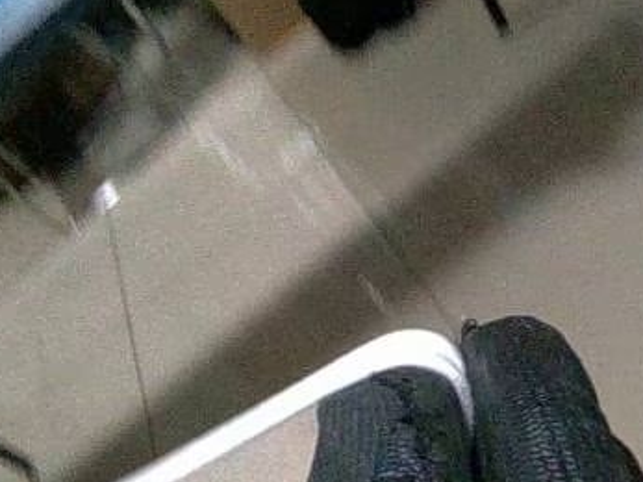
Does the point at 328,458 lie beyond 20 cm of the camera?
no
Which is the far one, the point at 554,366 or the point at 10,23?
the point at 10,23
Looking at this photo, what's the depth of the point at 490,460?
about 6.8 cm
depth of the point at 364,397
about 7.7 cm
